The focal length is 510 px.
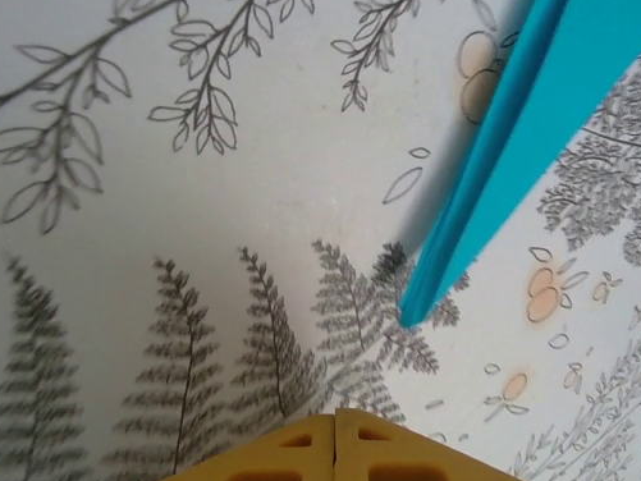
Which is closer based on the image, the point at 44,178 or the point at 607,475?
the point at 44,178

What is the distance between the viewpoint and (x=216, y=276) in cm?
7.7

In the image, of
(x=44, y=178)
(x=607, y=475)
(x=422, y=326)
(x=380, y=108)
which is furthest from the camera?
(x=607, y=475)

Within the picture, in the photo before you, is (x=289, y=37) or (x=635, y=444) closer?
(x=289, y=37)

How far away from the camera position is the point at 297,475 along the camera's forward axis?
0.07m

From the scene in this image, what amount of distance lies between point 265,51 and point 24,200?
0.118 ft

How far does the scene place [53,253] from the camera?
64mm

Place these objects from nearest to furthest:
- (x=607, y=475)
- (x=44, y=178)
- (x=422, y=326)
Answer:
1. (x=44, y=178)
2. (x=422, y=326)
3. (x=607, y=475)

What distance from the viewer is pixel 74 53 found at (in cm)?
5.8

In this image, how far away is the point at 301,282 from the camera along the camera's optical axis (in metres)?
0.09

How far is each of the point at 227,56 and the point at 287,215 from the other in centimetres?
2.5

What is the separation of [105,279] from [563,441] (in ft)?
0.50

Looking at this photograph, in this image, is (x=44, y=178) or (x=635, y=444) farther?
(x=635, y=444)

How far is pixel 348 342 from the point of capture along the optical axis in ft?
0.32

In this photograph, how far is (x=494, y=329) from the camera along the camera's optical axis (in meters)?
0.12

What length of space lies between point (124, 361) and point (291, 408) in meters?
0.03

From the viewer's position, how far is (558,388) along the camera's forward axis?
0.14m

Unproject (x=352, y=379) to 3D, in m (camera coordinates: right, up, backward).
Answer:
(0.006, -0.028, -0.100)

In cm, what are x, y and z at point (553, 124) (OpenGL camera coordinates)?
(4.6, 2.3, -9.9)

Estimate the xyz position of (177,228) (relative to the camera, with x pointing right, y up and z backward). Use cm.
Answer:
(-2.0, 0.2, -7.1)

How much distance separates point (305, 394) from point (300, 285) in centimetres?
2.3

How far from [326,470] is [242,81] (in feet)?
0.18

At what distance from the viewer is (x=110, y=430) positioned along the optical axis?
7.7cm
